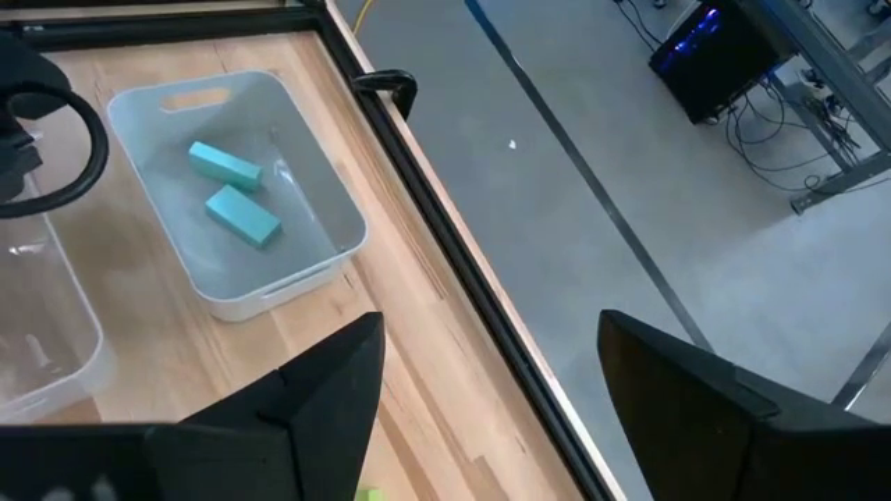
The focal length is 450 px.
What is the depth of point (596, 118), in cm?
219.3
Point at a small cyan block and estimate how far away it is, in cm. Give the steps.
Position in the image: (233, 209)
Opposite edges: (213, 196), (270, 236)
Size in the image = √((270 - 213)² + (236 - 196)²) = 70 px
Actual size ≈ 6.2 cm
Depth = focal length · actual size / size in the image = 450 · 6.2 / 70 = 39.9 cm
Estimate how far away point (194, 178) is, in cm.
42.1
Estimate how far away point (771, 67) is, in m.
2.133
